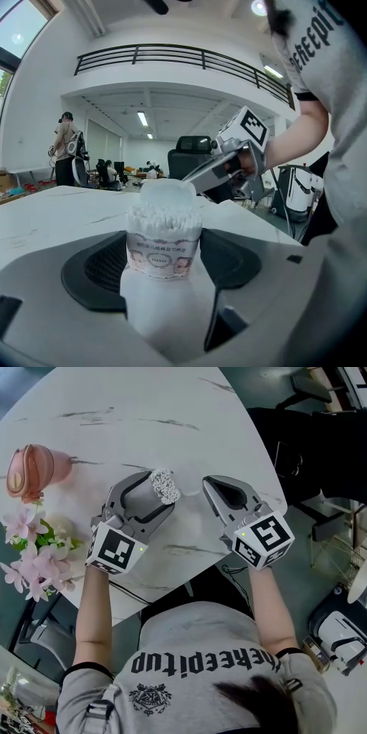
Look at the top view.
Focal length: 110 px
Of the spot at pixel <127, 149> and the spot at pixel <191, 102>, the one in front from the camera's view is the spot at pixel <191, 102>.
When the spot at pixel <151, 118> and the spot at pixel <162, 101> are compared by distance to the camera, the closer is the spot at pixel <162, 101>.
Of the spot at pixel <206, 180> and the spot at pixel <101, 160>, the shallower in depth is the spot at pixel <206, 180>.
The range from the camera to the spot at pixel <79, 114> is 5.7 feet.
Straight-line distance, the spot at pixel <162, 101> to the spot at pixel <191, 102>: 2.6 feet.
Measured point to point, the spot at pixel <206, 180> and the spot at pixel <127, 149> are 17.0 feet apart.
